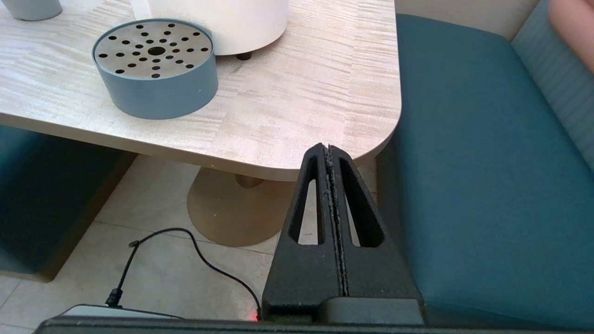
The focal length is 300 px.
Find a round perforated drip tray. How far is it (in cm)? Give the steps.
Location: (151, 50)
Edge pixels: (94, 50), (212, 50)
Size in the image = 212 - 94 = 118 px
True size ≈ 11.8 cm
Distance = focal length × true size / size in the image = 300 × 11.8 / 118 = 30.0 cm
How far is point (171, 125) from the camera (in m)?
0.31
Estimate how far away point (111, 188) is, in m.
1.01
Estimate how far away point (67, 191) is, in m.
0.81
